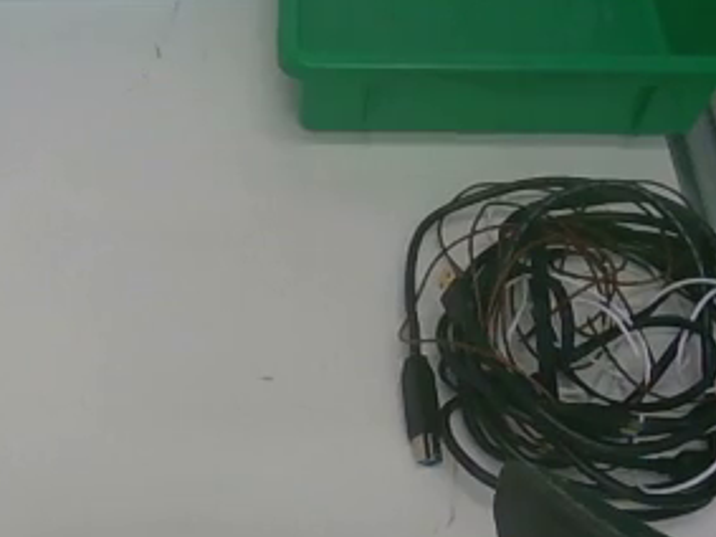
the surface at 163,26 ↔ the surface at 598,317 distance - 34 cm
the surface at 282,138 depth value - 60 cm
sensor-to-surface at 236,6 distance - 68 cm
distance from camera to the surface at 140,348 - 50 cm
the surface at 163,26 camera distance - 66 cm
